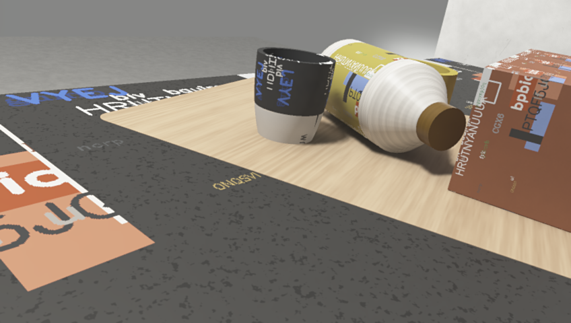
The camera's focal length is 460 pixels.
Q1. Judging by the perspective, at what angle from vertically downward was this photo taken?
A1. Approx. 68°.

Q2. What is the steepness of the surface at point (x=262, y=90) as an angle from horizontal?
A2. Approx. 86°.

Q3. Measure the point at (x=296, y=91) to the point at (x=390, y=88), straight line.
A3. Approx. 6 centimetres.

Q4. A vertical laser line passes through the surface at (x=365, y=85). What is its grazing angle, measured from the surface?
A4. Approx. 23°.

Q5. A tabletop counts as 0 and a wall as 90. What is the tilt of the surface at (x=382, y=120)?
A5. Approx. 80°.

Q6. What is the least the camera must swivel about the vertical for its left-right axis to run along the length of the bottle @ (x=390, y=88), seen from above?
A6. Approx. 68°.

